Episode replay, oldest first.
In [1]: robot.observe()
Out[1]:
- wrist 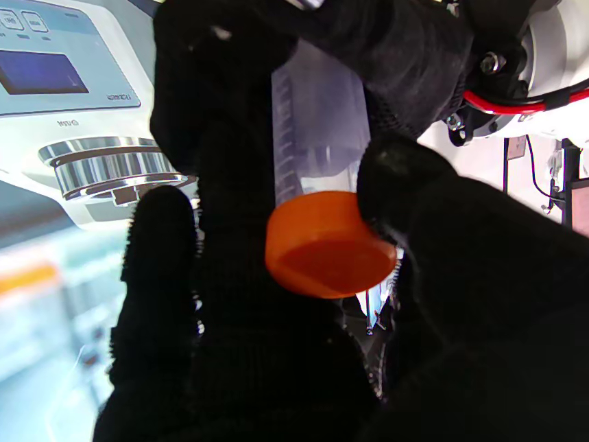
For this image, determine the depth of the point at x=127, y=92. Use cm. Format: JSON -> {"estimate_cm": 75.3}
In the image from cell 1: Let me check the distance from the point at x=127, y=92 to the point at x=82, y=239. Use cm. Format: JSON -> {"estimate_cm": 29.7}
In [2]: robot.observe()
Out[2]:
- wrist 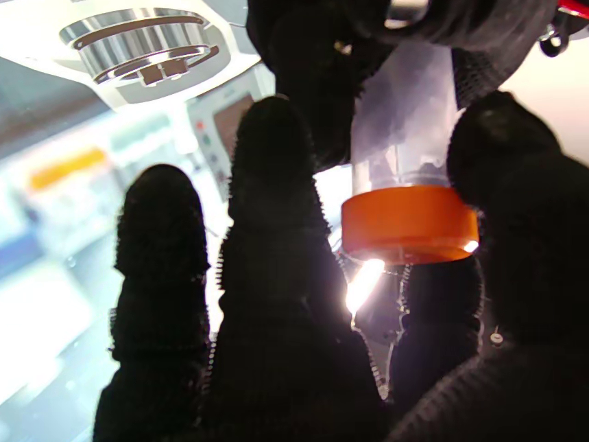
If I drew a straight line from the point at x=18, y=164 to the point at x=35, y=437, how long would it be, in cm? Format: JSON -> {"estimate_cm": 41.2}
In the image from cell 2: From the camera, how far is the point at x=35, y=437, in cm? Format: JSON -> {"estimate_cm": 60.6}
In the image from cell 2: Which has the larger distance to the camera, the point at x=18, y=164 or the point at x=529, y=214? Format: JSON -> {"estimate": "point at x=18, y=164"}
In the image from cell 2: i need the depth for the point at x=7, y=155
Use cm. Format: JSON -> {"estimate_cm": 54.7}
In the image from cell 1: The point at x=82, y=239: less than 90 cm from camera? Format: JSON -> {"estimate": true}
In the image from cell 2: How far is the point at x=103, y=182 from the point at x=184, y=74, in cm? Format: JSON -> {"estimate_cm": 28.6}
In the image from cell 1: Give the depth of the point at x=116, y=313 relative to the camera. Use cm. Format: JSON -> {"estimate_cm": 68.7}
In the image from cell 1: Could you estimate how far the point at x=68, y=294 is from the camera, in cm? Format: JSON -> {"estimate_cm": 61.8}
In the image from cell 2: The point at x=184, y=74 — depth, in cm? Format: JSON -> {"estimate_cm": 78.9}
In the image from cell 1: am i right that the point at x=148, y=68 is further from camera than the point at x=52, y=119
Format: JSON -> {"estimate": true}
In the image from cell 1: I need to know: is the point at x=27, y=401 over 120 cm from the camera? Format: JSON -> {"estimate": false}
